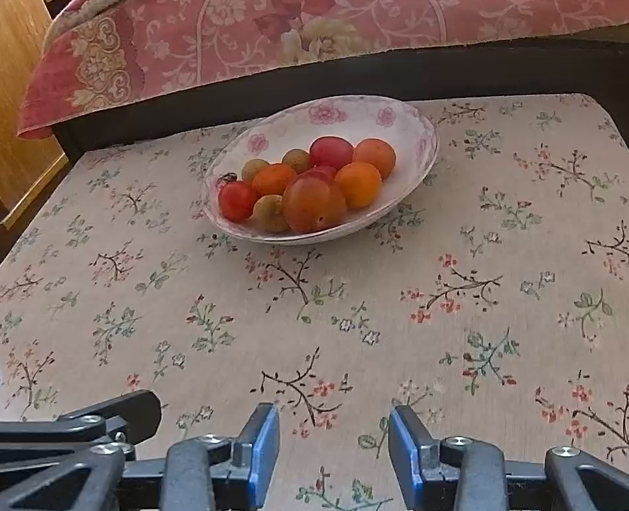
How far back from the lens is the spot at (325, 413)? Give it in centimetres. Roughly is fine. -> roughly 25 centimetres
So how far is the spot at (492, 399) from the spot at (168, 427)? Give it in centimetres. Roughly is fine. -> roughly 18 centimetres
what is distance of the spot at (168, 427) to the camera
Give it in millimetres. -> roughly 267 millimetres
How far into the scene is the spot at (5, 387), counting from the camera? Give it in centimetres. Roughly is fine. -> roughly 32 centimetres
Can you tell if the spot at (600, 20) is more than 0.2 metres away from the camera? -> yep
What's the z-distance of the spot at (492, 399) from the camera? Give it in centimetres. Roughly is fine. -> roughly 23 centimetres
